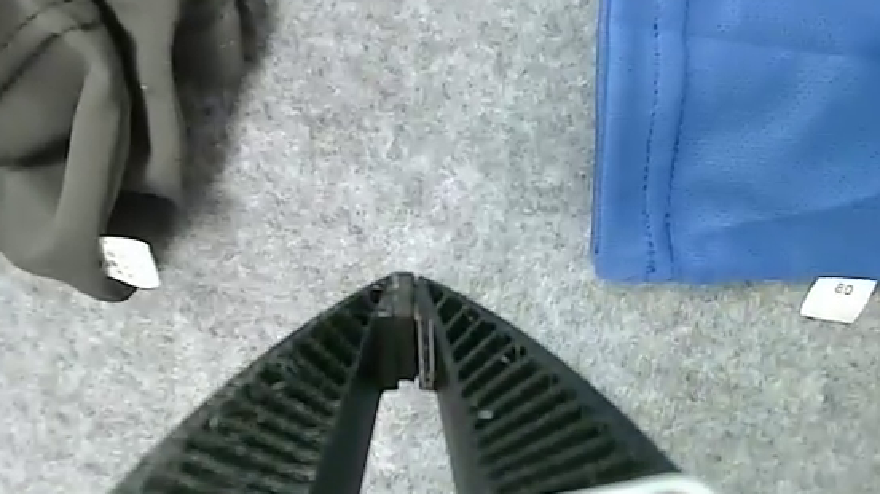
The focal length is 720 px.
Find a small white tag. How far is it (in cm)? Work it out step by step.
Pixel: (836, 300)
Endpoints: (805, 297), (868, 302)
Span in the image = sqrt((868 - 805)**2 + (302 - 297)**2) = 63 px
Actual span ~ 1.6 cm
Depth = focal length * actual span / span in the image = 720 * 1.6 / 63 = 18.3 cm
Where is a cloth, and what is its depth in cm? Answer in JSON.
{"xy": [786, 66], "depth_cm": 17.1}
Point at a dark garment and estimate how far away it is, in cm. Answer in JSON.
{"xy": [91, 2], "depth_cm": 16.0}
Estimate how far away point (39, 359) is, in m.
0.210
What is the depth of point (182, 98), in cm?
18.7
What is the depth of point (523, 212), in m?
0.190
